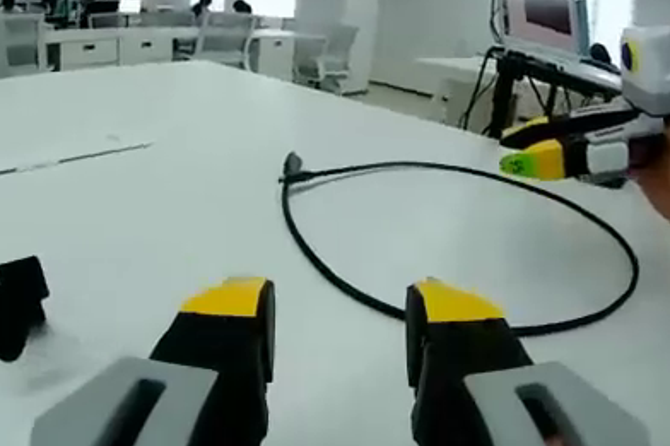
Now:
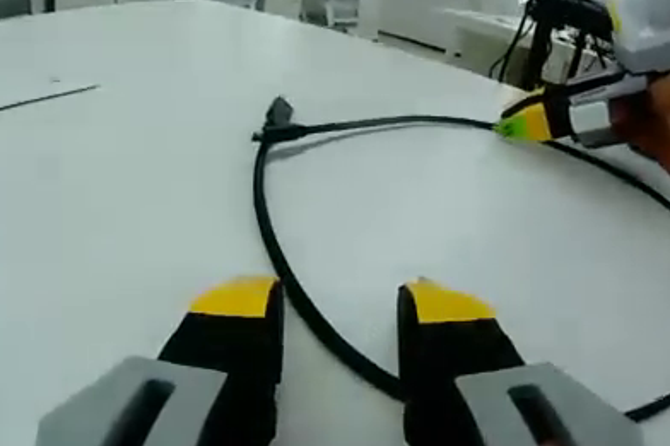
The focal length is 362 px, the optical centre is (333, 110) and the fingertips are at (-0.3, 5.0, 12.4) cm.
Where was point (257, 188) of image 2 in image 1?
[289, 211]
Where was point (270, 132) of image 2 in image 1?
[289, 176]
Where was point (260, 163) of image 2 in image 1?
[285, 198]
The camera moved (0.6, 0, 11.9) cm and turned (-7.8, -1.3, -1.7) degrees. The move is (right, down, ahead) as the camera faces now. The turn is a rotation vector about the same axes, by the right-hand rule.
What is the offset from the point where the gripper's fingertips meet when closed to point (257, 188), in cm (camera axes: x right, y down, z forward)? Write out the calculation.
Match in image 1: (289, 211)
Lens distortion: small
Corrected for the turn = (289, 211) rotated by (7.8, 1.3, 1.7) degrees = (296, 158)
Shift in x = 296 - 257 = 39 px
Pixels from centre = 296 - 333 = -37 px
Depth = (focal length * move right - pixels from centre * move ahead) / shift = (362 * 0.6 - (-37) * 11.9) / 39 = (217.2 - (-440.3)) / 39 = 657.5 / 39 = 16.9 cm
Right of the camera = (x - centre x) * depth / focal length = (257 - 333) * 16.9 / 362 = -3.5 cm
Down from the camera = (y - centre y) * depth / focal length = (188 - 110) * 16.9 / 362 = 3.6 cm
Offset = (right, down, depth) - fingertips = (-3.5, 3.6, 16.9) - (-0.3, 5.0, 12.4) = (-3.2, -1.4, 4.5) cm
Between the fingers? no
